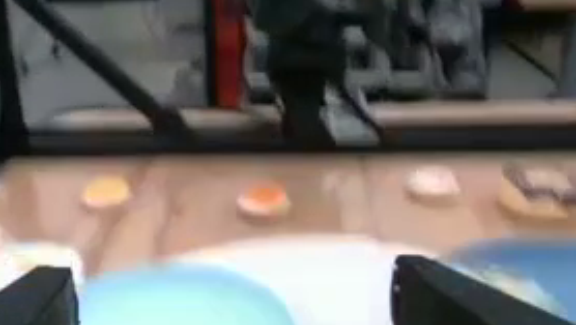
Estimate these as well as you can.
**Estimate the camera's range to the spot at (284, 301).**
around 51.1 cm

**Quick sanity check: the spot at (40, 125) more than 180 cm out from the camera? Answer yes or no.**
no

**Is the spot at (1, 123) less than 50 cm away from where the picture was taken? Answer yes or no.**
no

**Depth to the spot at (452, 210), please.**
around 65.9 cm

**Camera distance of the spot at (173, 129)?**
around 79.7 cm

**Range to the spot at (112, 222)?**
around 63.4 cm

